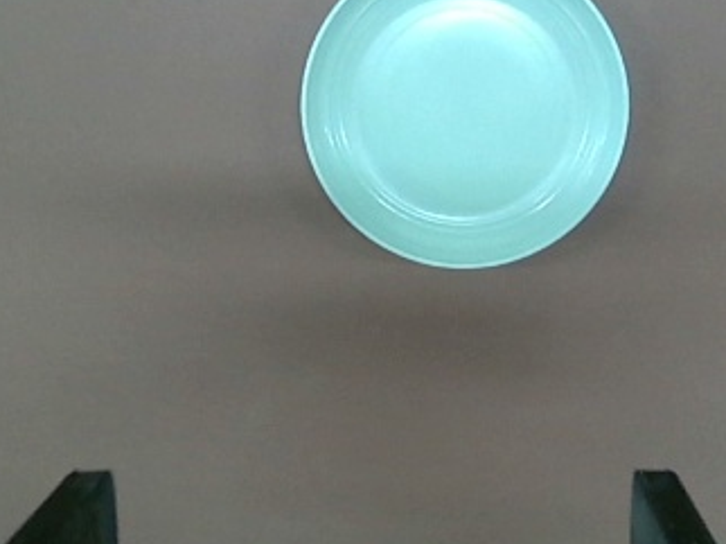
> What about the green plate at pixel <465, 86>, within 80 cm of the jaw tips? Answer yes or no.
yes
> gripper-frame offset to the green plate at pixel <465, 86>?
3.1 cm to the right, 7.3 cm up, 38.8 cm forward
